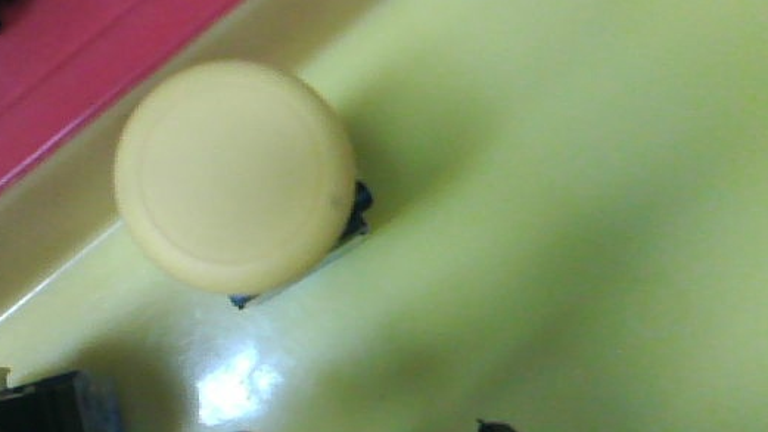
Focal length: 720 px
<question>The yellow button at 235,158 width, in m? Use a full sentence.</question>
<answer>A grasp on the yellow button at 235,158 requires a jaw opening of about 0.038 meters.</answer>
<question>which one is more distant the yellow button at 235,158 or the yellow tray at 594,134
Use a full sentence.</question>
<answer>In this photo, of the yellow button at 235,158 and the yellow tray at 594,134, the more distant one is the yellow tray.</answer>
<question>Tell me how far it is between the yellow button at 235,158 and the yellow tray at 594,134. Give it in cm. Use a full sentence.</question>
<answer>As the crow flies, the yellow button at 235,158 to the yellow tray at 594,134 is 11.4 centimeters.</answer>
